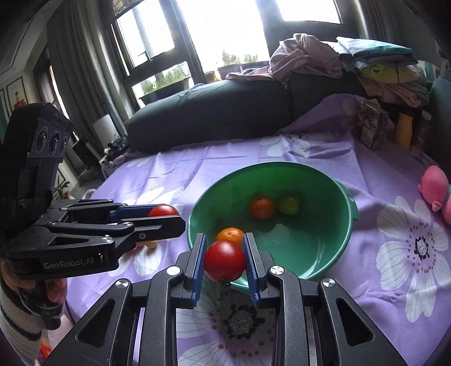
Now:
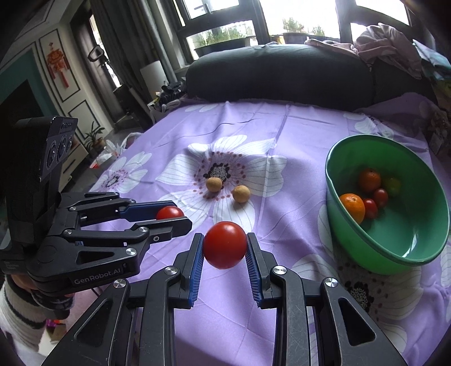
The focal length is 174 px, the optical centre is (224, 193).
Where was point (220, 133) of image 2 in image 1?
[145, 188]
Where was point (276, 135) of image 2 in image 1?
[186, 183]
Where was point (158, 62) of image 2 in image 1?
[107, 116]
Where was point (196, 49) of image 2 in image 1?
[142, 98]
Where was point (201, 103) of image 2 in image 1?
[141, 156]
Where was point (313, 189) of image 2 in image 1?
hidden
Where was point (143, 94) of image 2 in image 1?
[99, 147]
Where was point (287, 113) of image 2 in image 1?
[204, 156]
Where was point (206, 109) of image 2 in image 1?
[142, 163]
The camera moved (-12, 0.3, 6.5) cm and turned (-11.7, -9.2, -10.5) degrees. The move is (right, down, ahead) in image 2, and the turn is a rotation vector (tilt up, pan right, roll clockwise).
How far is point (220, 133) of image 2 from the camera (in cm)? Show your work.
In image 1: (145, 188)
Lens distortion: too large to triangulate
Depth ≈ 37.8 cm
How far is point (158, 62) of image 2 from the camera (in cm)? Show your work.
In image 1: (107, 116)
Lens distortion: too large to triangulate
Depth ≈ 90.5 cm
